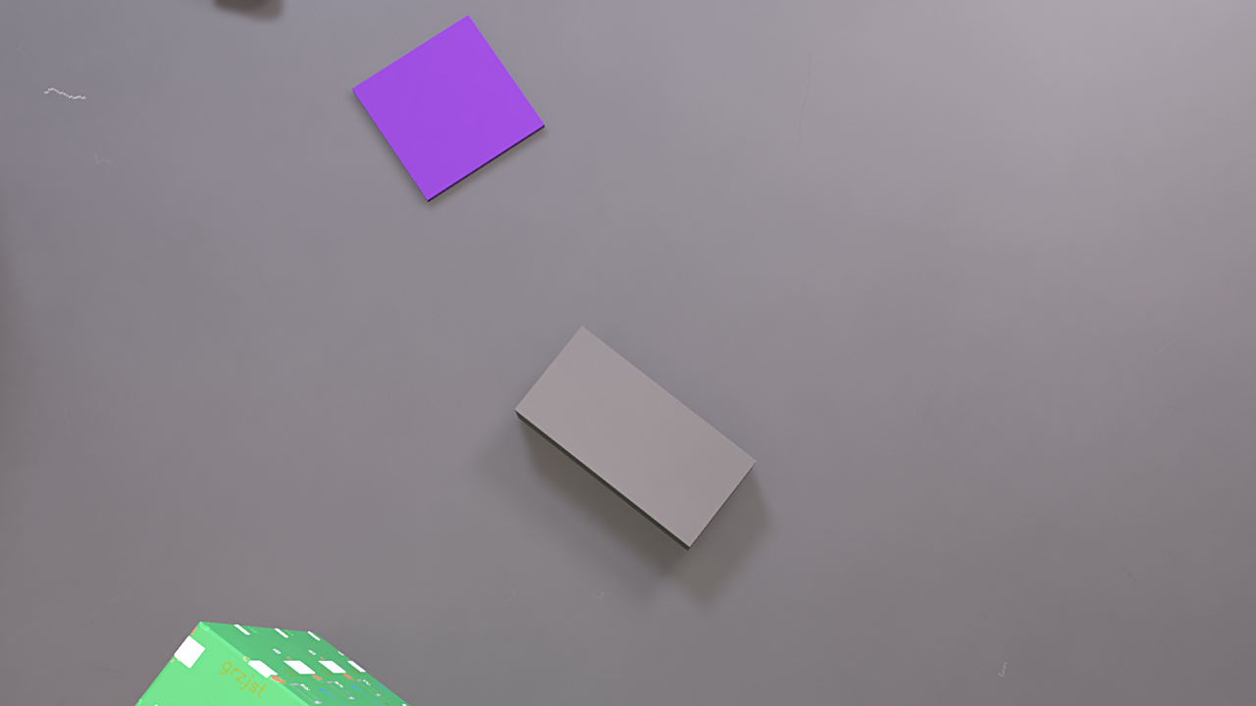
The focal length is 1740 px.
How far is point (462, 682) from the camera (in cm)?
57.2
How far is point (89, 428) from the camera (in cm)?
58.6
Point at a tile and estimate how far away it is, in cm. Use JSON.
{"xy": [448, 108], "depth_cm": 60.3}
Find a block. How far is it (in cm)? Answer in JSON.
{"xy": [635, 437], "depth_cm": 56.5}
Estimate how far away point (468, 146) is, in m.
0.601
